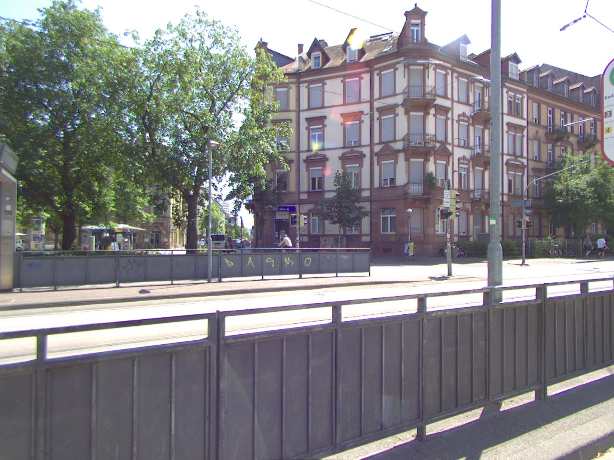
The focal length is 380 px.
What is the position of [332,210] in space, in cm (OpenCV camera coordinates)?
(226, -163, 3313)

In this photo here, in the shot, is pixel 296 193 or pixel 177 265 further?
pixel 296 193

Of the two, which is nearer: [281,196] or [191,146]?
[191,146]

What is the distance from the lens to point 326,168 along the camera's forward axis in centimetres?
3345

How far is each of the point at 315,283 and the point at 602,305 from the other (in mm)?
7909

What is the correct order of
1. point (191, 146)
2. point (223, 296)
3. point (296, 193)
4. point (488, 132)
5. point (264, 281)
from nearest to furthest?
point (488, 132), point (223, 296), point (264, 281), point (191, 146), point (296, 193)

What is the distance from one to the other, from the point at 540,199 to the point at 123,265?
4044cm

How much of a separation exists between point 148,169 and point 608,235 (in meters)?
46.7

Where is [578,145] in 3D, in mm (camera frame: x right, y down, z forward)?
(30308, -9101, 42292)

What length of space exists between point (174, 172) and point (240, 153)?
243 inches

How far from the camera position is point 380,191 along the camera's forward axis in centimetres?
3127

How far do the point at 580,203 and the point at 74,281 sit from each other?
3703 centimetres

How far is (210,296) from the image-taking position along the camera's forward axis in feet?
30.1

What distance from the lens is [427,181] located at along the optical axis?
29.4 metres

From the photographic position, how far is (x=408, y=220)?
3037 centimetres

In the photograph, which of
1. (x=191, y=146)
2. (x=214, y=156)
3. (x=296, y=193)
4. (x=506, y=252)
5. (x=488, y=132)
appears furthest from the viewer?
(x=296, y=193)

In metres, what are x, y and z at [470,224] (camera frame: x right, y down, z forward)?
(14.35, -0.47, 33.09)

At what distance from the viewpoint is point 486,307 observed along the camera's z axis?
7918 millimetres

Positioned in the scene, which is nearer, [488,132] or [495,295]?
[488,132]

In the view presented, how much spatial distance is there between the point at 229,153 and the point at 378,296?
40.0 ft

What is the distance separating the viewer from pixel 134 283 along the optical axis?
33.7 ft

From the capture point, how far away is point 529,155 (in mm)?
37665

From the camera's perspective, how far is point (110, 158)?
21928 mm
